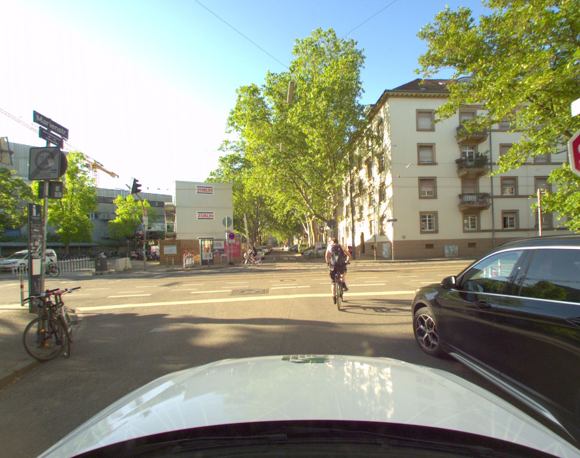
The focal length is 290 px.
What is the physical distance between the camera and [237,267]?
24.5 meters

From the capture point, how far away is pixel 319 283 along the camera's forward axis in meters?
11.5

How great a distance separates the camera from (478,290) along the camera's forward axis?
125 inches

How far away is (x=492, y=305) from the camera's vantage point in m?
2.54

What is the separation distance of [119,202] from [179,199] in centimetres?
2654

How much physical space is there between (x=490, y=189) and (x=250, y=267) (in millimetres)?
23440

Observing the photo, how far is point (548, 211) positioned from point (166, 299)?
1503cm

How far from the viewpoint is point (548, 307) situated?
1.99 meters

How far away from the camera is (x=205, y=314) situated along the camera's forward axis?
274 inches

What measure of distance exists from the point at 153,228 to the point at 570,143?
7388 centimetres

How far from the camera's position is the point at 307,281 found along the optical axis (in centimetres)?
1243

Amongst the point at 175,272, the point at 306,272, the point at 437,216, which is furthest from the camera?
the point at 437,216

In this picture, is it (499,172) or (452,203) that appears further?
(452,203)

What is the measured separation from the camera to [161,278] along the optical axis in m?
16.4

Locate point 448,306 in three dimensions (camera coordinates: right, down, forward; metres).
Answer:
(1.89, 0.92, 3.29)

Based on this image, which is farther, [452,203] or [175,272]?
[452,203]

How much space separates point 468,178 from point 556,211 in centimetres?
1785

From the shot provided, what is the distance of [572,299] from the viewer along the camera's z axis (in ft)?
6.33

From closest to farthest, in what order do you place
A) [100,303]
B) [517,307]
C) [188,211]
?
1. [517,307]
2. [100,303]
3. [188,211]

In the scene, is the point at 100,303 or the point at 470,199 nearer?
the point at 100,303

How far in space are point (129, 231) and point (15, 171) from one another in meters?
51.3

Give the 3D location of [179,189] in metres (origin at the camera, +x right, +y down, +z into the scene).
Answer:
(-11.82, -4.08, 31.43)

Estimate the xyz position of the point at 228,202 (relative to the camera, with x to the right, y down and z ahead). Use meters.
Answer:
(-7.06, -2.99, 33.32)
